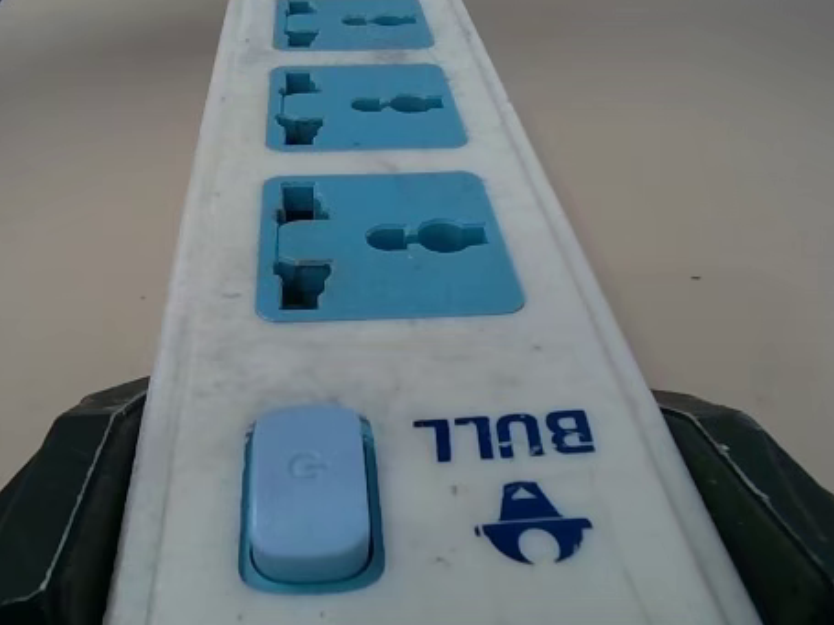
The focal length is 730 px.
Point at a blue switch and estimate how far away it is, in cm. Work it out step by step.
Pixel: (310, 541)
Endpoints: (311, 405), (311, 592)
Apparent size = 592 - 405 = 187 px
Physical size ≈ 1.7 cm
Depth = focal length · physical size / apparent size = 730 · 1.7 / 187 = 6.6 cm
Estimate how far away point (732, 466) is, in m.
0.071
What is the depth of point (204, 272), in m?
0.092
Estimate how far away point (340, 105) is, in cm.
12.3
